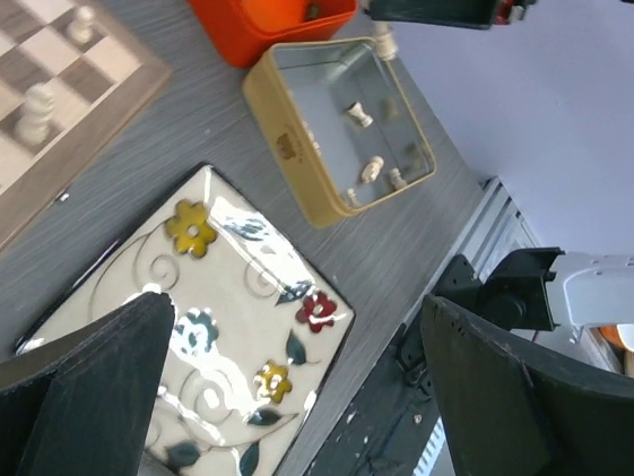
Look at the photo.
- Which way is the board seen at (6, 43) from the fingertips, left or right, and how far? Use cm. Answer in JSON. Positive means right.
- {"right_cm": -20.4}
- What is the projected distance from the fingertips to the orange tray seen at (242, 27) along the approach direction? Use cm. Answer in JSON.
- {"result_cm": 35.0}
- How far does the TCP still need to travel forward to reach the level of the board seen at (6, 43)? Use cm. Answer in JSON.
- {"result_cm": 22.8}
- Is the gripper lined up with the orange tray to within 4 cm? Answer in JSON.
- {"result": false}
